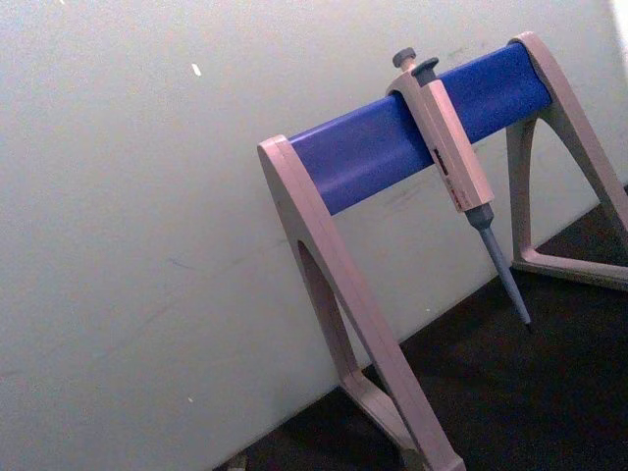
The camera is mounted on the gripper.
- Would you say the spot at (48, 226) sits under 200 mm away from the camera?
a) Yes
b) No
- b
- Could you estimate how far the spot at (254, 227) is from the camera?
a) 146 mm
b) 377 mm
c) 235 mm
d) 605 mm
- b
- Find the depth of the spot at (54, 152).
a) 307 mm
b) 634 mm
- a
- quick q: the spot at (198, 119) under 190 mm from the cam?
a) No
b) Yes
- a
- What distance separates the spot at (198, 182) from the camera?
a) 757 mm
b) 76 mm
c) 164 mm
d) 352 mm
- d
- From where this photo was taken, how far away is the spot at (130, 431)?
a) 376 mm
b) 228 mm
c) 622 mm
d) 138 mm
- a
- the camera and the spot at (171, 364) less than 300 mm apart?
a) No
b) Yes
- a
